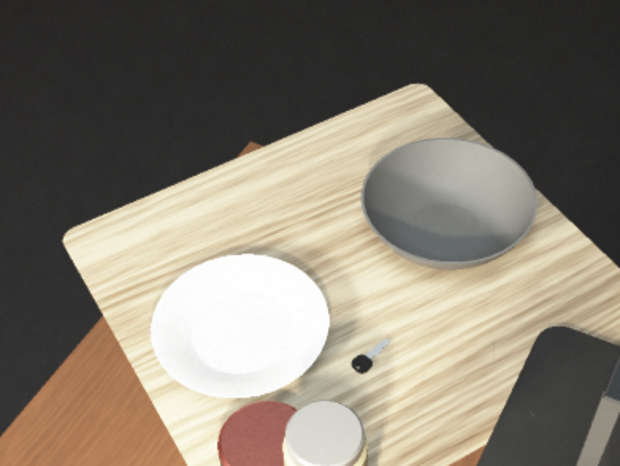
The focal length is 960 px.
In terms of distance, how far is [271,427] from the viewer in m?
0.831

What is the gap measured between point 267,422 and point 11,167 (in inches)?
71.80

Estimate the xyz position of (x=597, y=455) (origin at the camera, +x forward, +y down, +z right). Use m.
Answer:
(0.407, 0.095, 0.123)

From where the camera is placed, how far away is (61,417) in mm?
887

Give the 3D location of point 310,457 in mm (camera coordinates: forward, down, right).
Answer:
(690, 163, 0)

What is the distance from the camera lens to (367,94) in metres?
2.608

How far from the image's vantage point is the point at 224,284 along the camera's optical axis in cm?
97.4

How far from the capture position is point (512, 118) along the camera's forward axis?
2522 mm

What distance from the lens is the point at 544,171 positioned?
238.7cm

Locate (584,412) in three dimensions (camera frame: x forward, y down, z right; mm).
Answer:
(858, 162, 247)

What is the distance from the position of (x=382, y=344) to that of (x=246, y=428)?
0.169 meters

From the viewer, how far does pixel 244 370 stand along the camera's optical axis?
909 mm

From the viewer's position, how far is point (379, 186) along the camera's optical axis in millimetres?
1024

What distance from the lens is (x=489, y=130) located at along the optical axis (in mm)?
2494
